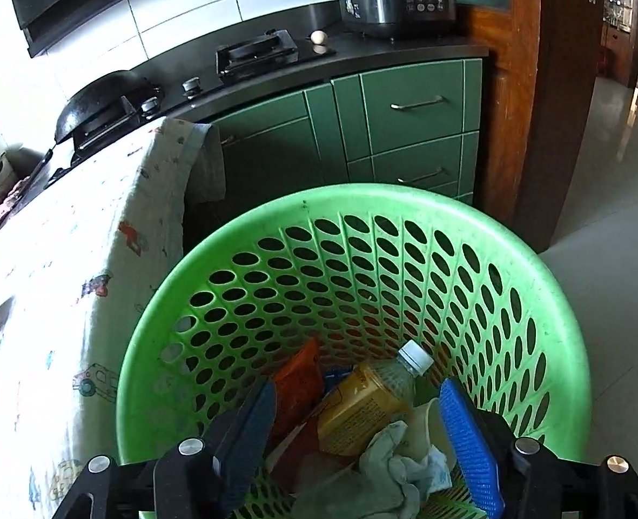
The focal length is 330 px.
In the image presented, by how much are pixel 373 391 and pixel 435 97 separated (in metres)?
0.701

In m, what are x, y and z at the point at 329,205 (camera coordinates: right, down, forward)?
(0.007, -0.041, 0.252)

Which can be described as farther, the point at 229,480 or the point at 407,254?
the point at 407,254

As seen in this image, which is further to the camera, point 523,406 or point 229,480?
point 523,406

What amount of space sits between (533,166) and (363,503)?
904 mm

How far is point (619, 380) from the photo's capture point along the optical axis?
0.675 metres

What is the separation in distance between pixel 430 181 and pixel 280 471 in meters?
0.807

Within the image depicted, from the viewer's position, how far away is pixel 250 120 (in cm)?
62.6

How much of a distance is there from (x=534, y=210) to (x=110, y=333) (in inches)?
43.27

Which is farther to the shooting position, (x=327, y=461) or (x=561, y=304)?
(x=327, y=461)

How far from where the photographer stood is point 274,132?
2.162ft

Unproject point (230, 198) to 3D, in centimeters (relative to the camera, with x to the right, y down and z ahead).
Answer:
(-20.0, -14.0, 72.6)

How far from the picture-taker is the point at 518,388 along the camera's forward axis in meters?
0.168

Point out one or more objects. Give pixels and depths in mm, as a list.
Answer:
- green perforated basket [546, 309]: 149 mm
- orange-red wrapper [297, 390]: 290 mm
- white cap [415, 357]: 265 mm

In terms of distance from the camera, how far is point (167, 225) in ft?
1.233

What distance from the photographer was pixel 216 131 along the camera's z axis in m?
0.591

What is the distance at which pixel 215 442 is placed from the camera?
0.076 m

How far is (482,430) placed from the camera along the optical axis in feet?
0.242
